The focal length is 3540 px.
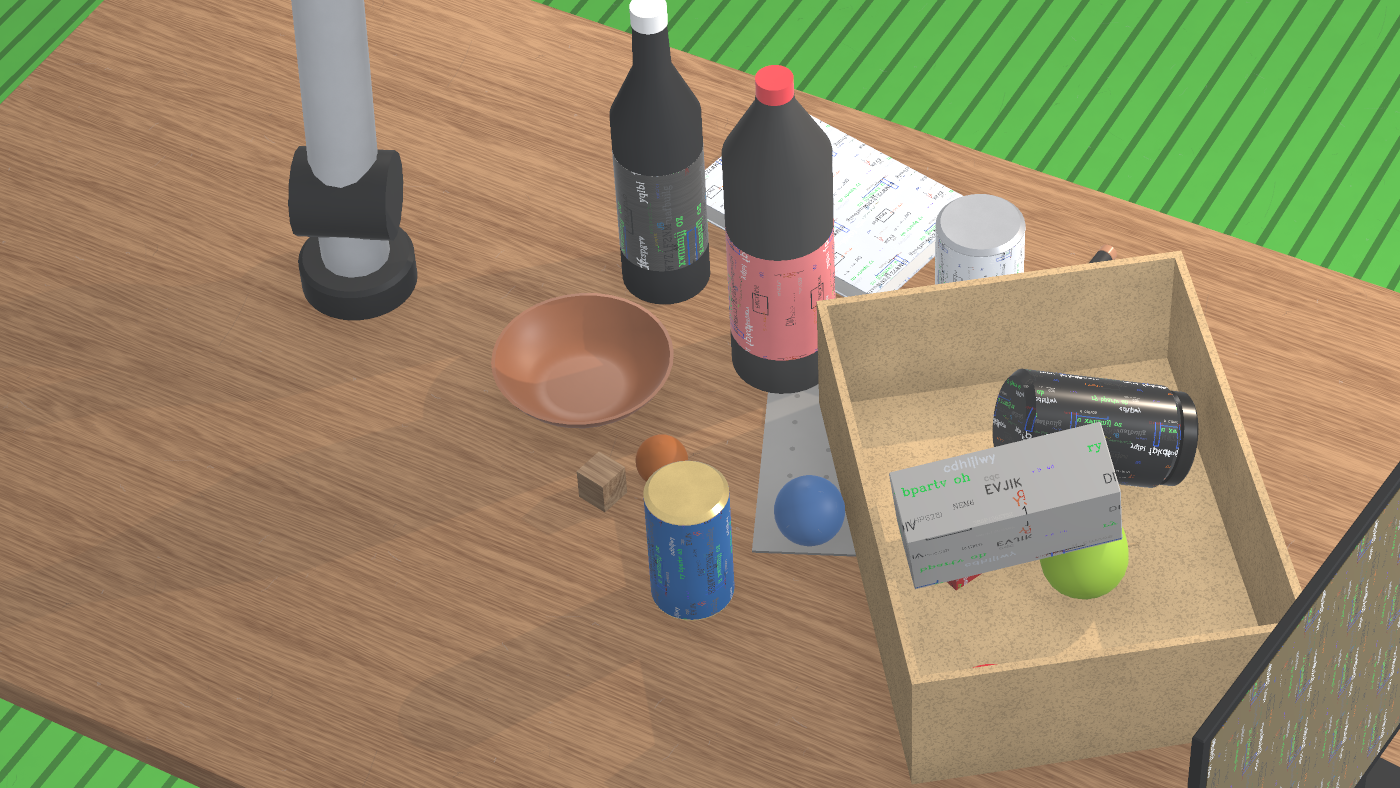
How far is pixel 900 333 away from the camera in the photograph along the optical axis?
287.7cm

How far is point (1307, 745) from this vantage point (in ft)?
7.59

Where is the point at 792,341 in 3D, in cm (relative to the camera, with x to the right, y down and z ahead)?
(7.6, -4.3, 289.7)

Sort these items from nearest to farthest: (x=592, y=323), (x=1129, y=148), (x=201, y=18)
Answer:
(x=592, y=323) → (x=201, y=18) → (x=1129, y=148)

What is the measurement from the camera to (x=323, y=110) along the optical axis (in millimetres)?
2899

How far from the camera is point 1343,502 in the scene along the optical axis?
2.84 meters

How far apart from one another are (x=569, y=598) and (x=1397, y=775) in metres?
0.66

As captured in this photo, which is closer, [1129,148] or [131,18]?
[131,18]

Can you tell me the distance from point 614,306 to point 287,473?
1.016 ft

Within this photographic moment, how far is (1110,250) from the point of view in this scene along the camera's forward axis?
302.4cm

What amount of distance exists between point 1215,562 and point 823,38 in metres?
1.93

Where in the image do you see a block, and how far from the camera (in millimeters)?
(601, 481), 2845 millimeters

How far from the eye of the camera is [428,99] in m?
3.22

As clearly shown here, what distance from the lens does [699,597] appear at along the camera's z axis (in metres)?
2.76

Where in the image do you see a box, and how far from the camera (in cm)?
(1007, 505), 264.5 cm

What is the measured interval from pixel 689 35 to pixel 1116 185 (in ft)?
2.02

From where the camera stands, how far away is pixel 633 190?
115.49 inches

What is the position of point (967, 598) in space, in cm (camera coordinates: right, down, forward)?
(21.0, 16.1, 277.8)
